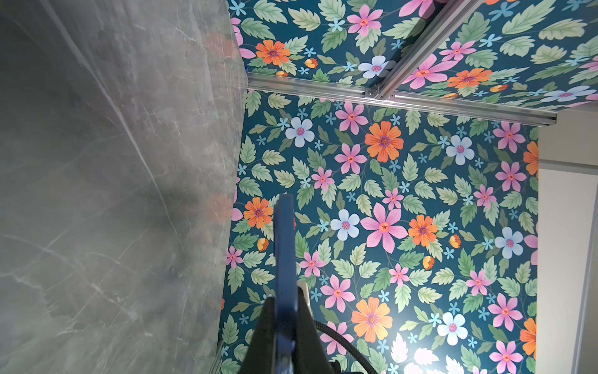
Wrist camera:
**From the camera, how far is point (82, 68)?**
13 centimetres

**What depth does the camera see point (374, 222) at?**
62 centimetres

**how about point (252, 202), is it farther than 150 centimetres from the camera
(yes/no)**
no

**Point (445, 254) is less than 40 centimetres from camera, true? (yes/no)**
no

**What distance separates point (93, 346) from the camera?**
16 centimetres

